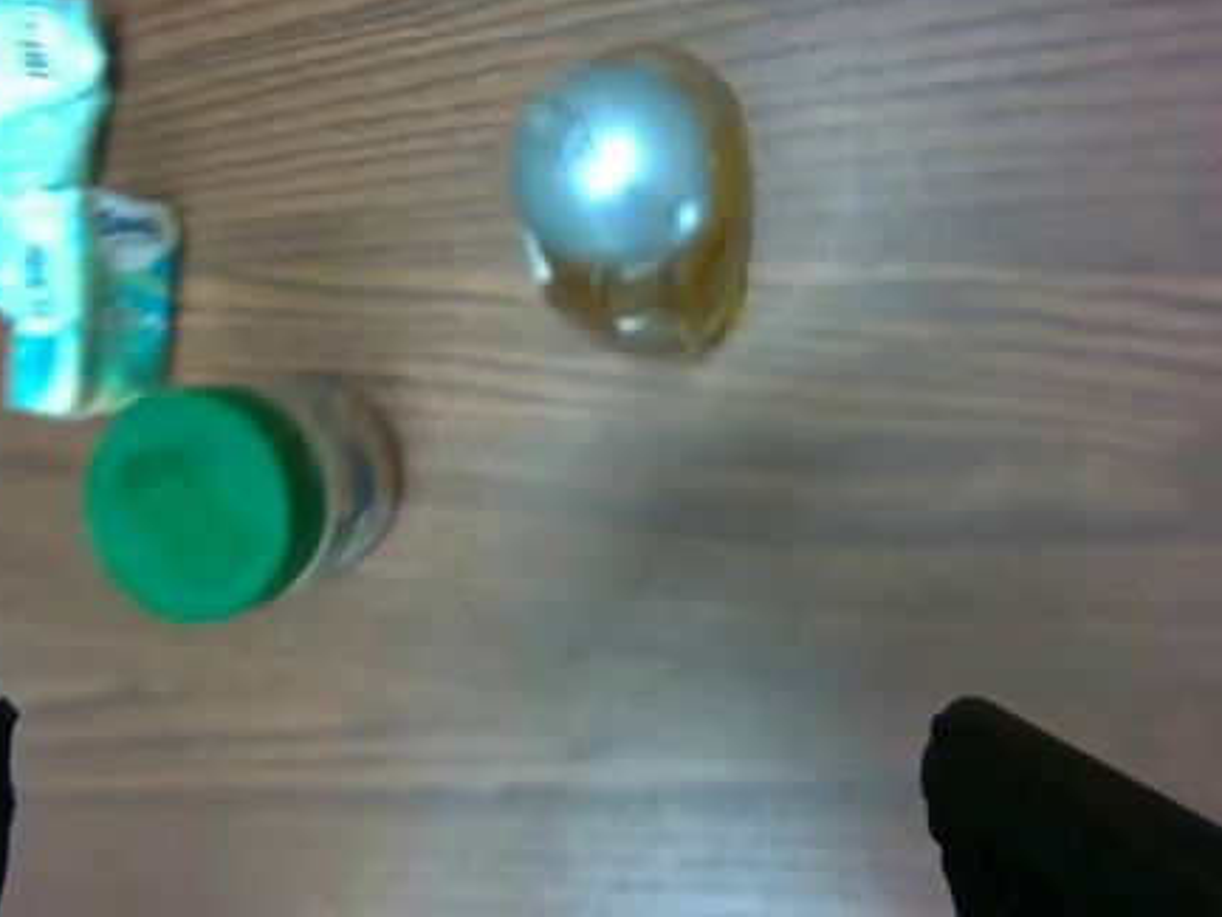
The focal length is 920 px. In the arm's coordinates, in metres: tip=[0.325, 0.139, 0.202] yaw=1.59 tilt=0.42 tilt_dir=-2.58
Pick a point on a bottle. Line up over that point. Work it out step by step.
Bottle: at (633, 136)
Going straight down, the gripper lands at: (640, 470)
Gap right in the image ≈ 0.009 m
Gap up in the image ≈ 0.072 m
Image right, in the arm's axes = (cos(yaw), sin(yaw)) = (cos(1.59), sin(1.59)) = (-0.019, 1.000)
Image up, in the arm's axes = (-sin(yaw), cos(yaw)) = (-1.000, -0.019)
Move = gap right * image right + gap up * image up = 0.009 * (-0.019, 1.000) + 0.072 * (-1.000, -0.019) = (-0.072, 0.008) m
Goal = tip + move = (0.325, 0.139) + (-0.072, 0.008) = (0.253, 0.147) m
Distance to move = sqrt((-0.072)^2 + 0.008^2) = 0.072 m
Lined up before the move (within 0.02 m)? 0.072 >= 0.02, so no
